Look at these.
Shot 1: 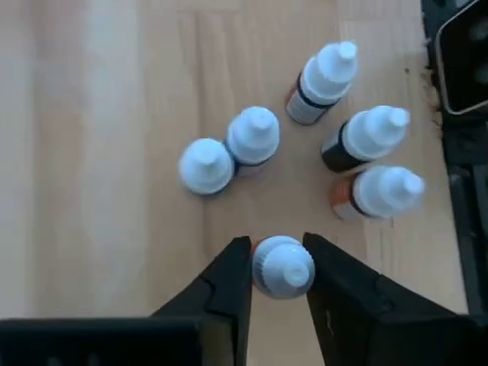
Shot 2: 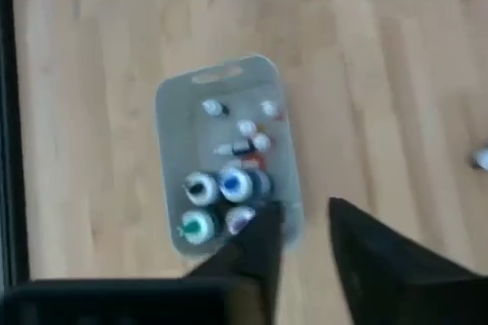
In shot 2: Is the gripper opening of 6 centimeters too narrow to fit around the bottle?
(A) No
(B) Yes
A
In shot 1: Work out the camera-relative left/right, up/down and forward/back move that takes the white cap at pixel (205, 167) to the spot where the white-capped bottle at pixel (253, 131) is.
right: 1.4 centimeters, up: 1.1 centimeters, forward: 0.2 centimeters
